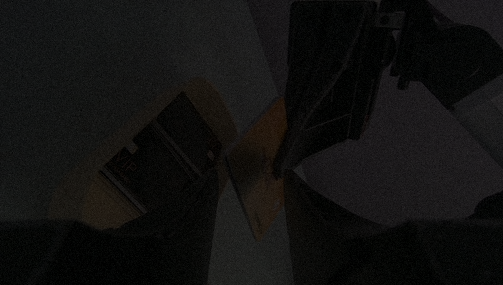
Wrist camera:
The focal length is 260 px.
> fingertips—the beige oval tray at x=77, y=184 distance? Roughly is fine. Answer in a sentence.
The fingertips are 10 cm from the beige oval tray at x=77, y=184.
